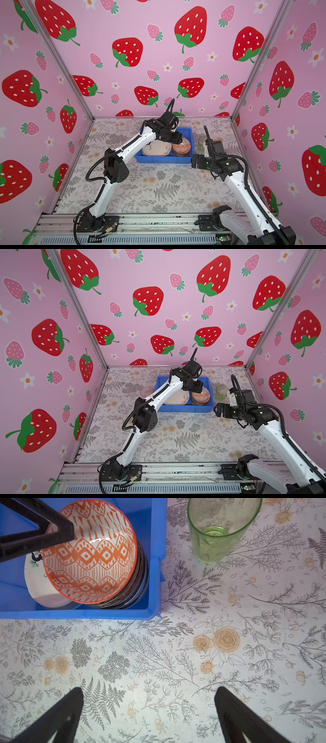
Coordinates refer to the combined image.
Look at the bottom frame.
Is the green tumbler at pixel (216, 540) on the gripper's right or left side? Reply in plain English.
To grasp the green tumbler at pixel (216, 540), the jaws have to slide right.
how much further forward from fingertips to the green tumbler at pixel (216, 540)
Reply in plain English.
The approach-axis offset between the TCP and the green tumbler at pixel (216, 540) is 13.3 centimeters.
